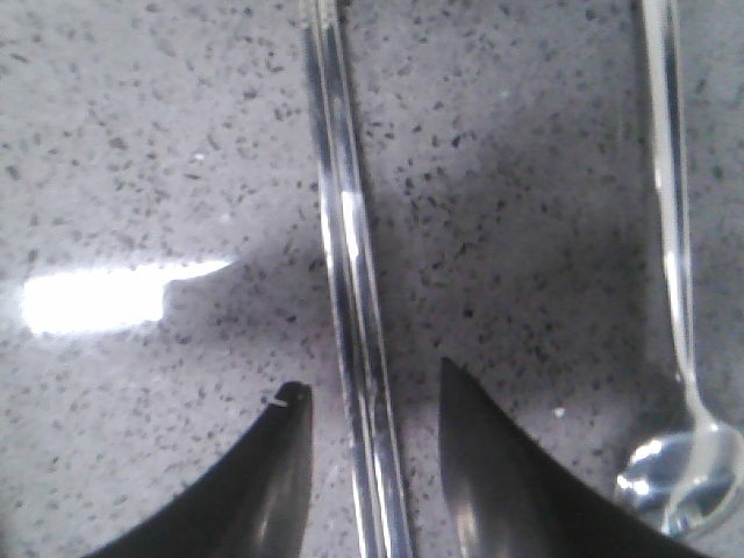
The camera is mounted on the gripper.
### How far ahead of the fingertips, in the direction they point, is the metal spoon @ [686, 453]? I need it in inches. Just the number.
1.1

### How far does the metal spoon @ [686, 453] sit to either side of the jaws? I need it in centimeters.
8.0 to the right

